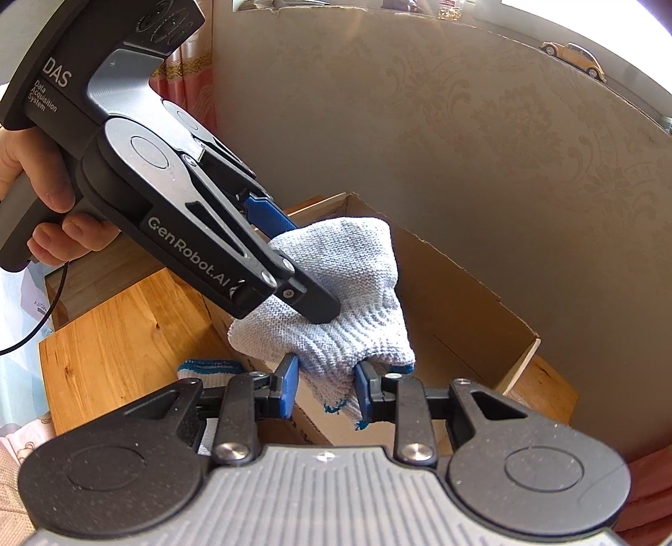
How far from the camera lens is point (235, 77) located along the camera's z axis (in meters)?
0.808

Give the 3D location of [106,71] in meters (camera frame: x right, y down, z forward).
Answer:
(-0.081, -0.080, 0.073)

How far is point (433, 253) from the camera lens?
330mm

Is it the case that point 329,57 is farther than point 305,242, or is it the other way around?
point 329,57

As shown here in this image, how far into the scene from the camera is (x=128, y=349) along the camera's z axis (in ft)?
1.115

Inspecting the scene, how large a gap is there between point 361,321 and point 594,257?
0.485m

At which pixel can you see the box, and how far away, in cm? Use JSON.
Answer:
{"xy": [462, 302], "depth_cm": 32.3}

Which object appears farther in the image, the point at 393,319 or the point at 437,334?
the point at 437,334

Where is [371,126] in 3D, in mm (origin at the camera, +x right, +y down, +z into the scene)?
(96, -339, 587)

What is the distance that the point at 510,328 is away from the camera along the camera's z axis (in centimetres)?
28.1

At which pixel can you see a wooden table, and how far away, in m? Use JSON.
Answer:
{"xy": [122, 332], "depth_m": 0.357}

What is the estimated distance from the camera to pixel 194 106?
35.71 inches

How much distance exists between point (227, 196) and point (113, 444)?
155 millimetres

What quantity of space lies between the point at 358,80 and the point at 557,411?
0.679m

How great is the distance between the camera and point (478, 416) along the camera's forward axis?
0.065 meters

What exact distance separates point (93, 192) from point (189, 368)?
270mm

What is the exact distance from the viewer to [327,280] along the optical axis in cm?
15.2

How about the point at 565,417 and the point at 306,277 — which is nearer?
the point at 306,277

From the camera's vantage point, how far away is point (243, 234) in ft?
0.363
